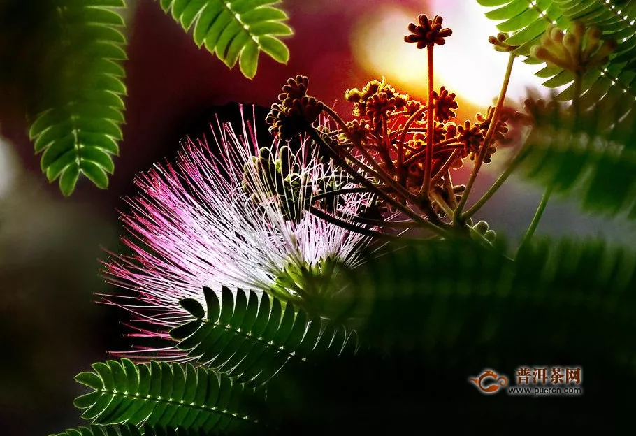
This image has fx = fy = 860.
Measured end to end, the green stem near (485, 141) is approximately 2.9 cm.
